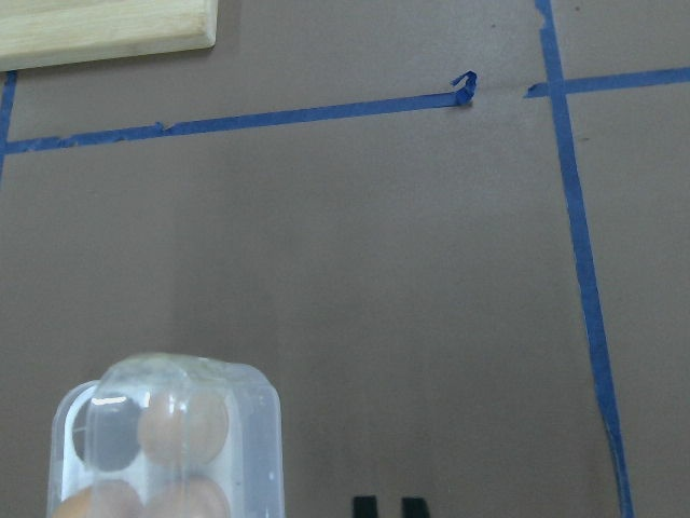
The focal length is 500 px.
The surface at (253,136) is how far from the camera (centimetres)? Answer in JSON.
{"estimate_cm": 34.2}
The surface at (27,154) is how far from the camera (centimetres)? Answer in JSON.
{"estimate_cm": 36.6}
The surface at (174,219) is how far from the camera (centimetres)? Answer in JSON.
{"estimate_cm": 33.5}
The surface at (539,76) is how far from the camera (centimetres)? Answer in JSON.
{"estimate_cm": 32.3}
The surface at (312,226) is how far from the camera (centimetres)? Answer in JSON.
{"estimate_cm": 32.0}
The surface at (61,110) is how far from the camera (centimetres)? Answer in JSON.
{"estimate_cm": 37.1}
